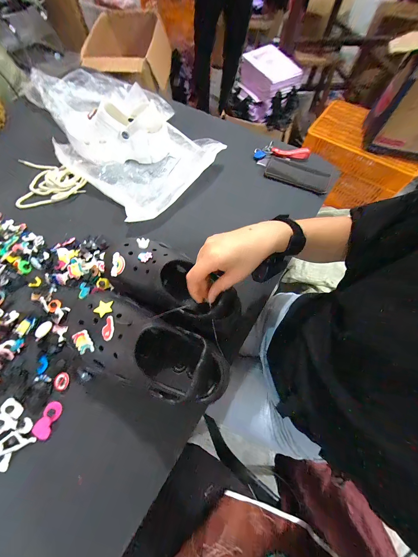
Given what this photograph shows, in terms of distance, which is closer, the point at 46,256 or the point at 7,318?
the point at 7,318

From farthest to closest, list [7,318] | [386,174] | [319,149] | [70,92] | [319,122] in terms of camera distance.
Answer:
1. [319,149]
2. [319,122]
3. [386,174]
4. [70,92]
5. [7,318]

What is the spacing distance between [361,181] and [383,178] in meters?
0.104

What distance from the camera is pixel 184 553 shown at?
473mm

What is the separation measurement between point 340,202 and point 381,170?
25.6 cm

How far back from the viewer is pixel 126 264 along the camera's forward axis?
0.329m

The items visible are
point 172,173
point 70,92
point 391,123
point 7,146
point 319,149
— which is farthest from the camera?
point 319,149

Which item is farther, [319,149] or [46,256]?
[319,149]

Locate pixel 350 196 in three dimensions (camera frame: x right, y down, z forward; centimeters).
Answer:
(94.3, -54.8, 134.7)

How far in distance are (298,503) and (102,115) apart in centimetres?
104.6

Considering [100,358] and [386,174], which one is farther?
[386,174]

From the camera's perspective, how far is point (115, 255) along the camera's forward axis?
1.085 feet

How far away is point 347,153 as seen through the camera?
148.9 centimetres

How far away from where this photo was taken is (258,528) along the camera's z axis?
0.488 meters

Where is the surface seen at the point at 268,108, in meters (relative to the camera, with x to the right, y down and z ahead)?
(0.344, -0.979, 1.165)

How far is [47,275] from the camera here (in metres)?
0.388

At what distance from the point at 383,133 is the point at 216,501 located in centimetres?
169.4

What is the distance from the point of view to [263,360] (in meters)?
0.499

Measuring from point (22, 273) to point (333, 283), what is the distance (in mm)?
915

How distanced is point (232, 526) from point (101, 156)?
3.210ft

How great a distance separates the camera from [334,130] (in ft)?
4.300

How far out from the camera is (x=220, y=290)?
0.931 ft

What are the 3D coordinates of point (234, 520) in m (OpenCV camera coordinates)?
(0.064, 0.595, 0.497)
